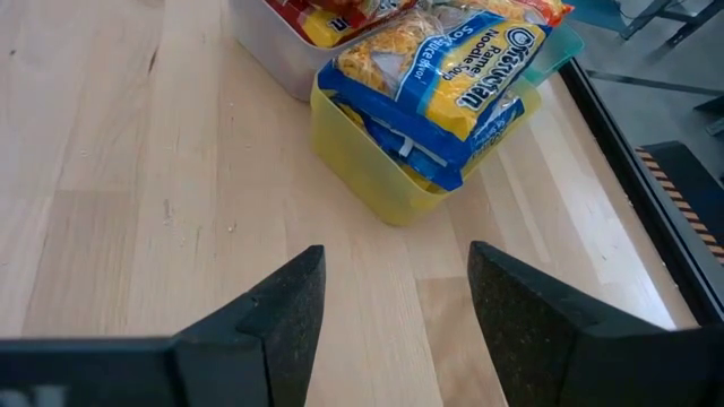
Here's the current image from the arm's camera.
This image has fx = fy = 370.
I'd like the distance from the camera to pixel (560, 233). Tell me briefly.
Pixel (560, 233) sits 0.353 m from the camera.
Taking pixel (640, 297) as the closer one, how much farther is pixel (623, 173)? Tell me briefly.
Subtracting the depth of pixel (640, 297) from that of pixel (623, 173) gives 0.076 m.
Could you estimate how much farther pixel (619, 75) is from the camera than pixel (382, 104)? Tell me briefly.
Pixel (619, 75) is farther from the camera than pixel (382, 104) by 2.304 m.
